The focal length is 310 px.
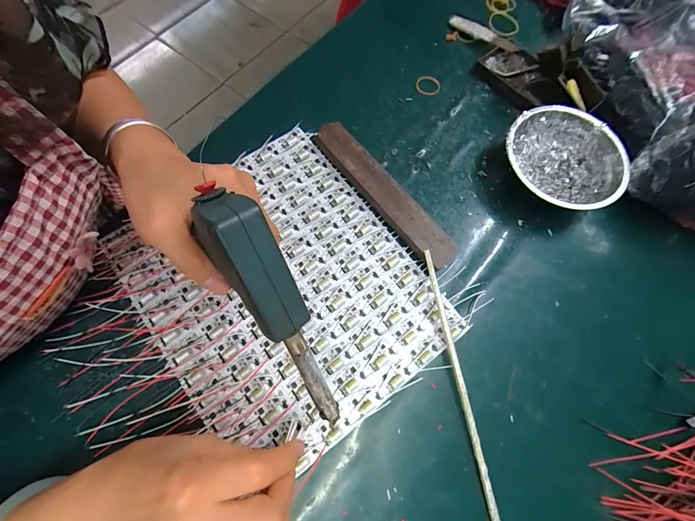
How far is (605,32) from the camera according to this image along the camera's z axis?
1.199 feet

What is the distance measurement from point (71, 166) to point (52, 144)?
22 mm

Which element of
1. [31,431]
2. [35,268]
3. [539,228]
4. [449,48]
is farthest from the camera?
[449,48]

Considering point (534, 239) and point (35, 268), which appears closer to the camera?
point (35, 268)

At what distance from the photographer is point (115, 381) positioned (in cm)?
27.3

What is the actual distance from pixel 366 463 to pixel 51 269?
281 millimetres

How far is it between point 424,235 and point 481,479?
0.720 ft

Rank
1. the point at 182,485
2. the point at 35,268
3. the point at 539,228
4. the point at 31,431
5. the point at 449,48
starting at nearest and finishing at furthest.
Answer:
the point at 182,485, the point at 35,268, the point at 31,431, the point at 539,228, the point at 449,48

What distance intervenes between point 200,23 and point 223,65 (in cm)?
25.8

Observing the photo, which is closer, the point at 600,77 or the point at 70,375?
the point at 70,375

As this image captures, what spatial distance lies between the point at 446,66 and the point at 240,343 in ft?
1.382

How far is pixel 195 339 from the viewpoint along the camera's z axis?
287 mm

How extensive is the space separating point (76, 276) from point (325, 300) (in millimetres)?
209

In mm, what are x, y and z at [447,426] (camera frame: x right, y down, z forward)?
(89, 147, 274)

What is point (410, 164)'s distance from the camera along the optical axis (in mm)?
360

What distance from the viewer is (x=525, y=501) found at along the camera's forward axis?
26.1cm

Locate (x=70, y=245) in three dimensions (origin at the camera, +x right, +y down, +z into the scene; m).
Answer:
(-0.197, -0.011, 0.220)

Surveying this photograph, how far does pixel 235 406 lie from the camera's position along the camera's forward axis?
271 mm

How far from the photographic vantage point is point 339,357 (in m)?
0.286

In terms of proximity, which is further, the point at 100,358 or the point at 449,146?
the point at 449,146

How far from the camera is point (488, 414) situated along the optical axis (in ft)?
0.916

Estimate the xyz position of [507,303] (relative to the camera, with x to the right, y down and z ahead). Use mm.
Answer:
(161, 44, 311)

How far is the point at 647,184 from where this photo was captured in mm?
318
